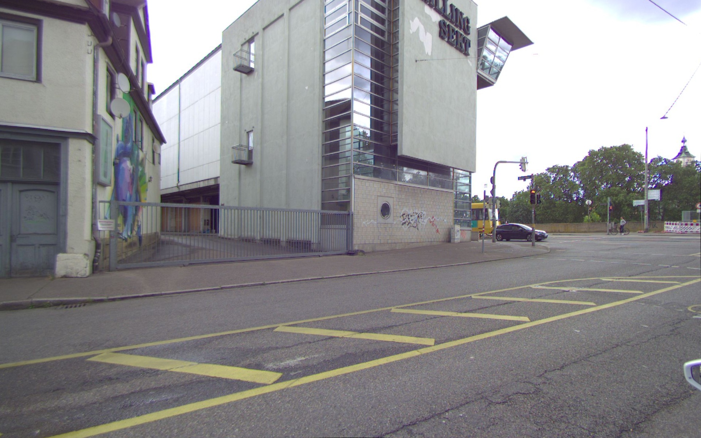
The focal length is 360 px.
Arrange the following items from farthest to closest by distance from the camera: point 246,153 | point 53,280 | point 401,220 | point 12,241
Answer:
point 246,153 > point 401,220 > point 12,241 > point 53,280

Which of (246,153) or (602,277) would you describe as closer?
(602,277)

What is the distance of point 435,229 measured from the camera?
2282 cm

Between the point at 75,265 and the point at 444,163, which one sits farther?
the point at 444,163

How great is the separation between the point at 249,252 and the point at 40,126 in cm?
828

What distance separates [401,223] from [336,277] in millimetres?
11200

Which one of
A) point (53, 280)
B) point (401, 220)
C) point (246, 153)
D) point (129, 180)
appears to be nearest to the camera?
point (53, 280)

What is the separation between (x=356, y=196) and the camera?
17.9 m

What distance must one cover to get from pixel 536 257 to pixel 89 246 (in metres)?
15.2

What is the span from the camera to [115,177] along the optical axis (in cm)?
1292

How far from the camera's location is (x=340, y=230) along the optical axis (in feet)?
58.8

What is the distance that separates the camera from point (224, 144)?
1060 inches

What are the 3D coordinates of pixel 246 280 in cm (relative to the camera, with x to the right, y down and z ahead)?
(-275, 148, 933)

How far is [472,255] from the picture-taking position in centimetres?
1543

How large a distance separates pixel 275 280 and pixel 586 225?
4552cm

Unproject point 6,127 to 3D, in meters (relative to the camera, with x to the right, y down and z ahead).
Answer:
(-8.47, -2.20, 8.78)

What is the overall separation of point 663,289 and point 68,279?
13513 millimetres

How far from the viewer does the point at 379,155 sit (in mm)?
20146

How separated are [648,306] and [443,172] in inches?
705

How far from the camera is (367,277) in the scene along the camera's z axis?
32.2ft

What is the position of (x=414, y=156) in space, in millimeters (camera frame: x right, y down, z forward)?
(3377, -3442, 19604)

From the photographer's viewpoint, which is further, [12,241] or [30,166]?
[30,166]

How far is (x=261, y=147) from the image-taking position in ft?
76.6
